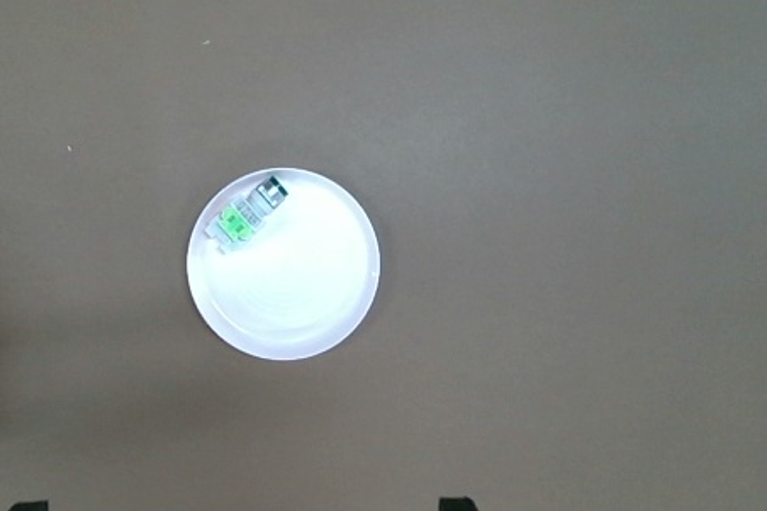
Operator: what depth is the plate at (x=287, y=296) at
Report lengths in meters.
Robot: 0.644 meters
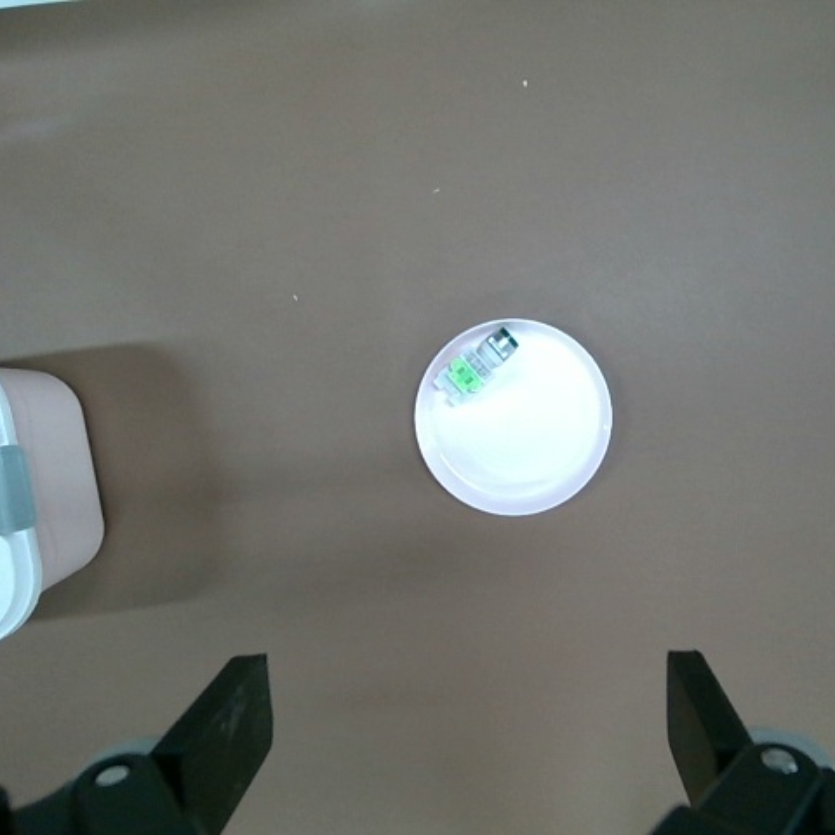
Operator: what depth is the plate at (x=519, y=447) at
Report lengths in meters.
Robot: 0.645 meters
